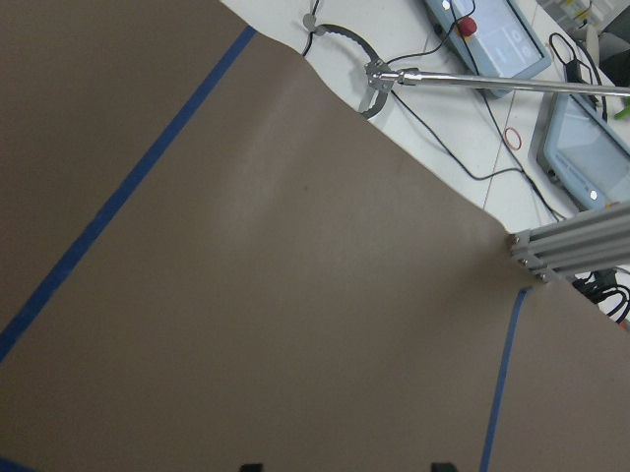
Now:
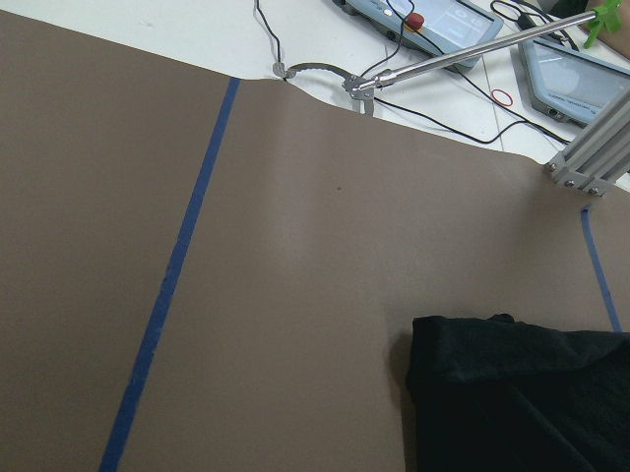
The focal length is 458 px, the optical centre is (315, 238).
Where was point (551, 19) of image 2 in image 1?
[599, 77]
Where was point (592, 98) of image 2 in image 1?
[593, 174]
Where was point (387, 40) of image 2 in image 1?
[432, 32]
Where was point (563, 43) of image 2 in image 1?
[596, 108]
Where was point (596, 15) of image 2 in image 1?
out of view
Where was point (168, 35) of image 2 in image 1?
out of view
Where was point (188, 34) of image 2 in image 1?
out of view
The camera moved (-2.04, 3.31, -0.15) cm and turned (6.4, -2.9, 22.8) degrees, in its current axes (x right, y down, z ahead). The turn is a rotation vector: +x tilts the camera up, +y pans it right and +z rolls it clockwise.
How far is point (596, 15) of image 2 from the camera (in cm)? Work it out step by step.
Match in image 1: out of view, so can't triangulate
Depth ≈ 92.4 cm
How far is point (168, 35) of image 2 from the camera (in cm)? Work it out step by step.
Match in image 1: out of view, so can't triangulate
Depth ≈ 65.4 cm
